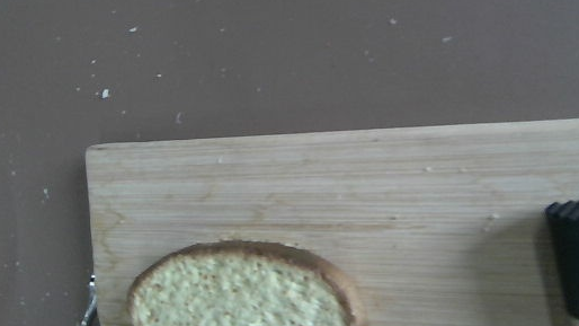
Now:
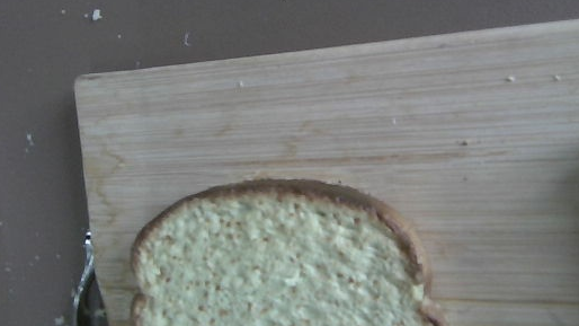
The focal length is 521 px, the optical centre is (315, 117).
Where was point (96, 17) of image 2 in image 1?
[105, 95]
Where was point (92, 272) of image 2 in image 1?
[95, 310]
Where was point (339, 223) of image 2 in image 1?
[292, 280]
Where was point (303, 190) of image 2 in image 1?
[265, 252]
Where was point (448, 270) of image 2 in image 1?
[381, 319]
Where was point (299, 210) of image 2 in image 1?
[261, 268]
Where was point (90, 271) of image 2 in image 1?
[93, 308]
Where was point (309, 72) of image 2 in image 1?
[274, 155]
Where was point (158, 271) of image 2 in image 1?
[148, 312]
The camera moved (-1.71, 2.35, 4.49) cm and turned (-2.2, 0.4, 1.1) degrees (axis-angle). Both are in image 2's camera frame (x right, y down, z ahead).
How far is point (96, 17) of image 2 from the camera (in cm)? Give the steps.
Match in image 1: (105, 95)
Lens distortion: small
Corrected for the turn = (105, 95) rotated by (2.2, -0.4, -1.1) degrees = (100, 79)
Parallax in y = 79 − 17 = 62 px
Pixels from centre = 79 − 117 = -38 px
Depth = (focal length × move down − pixels from centre × move ahead) ÷ parallax = (521 × 2.35 − (-38) × 4.49) ÷ 62 = (1224.35 − (-170.62)) ÷ 62 = 1394.97 ÷ 62 = 22.5 cm
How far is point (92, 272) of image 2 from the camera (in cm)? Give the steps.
Match in image 1: (95, 310)
Lens distortion: small
Corrected for the turn = (95, 310) rotated by (2.2, -0.4, -1.1) degrees = (97, 292)
Parallax in y = 292 − 272 = 20 px
Pixels from centre = 292 − 117 = 175 px
Depth = (focal length × move down − pixels from centre × move ahead) ÷ parallax = (521 × 2.35 − 175 × 4.49) ÷ 20 = (1224.35 − 785.75) ÷ 20 = 438.6 ÷ 20 = 21.9 cm
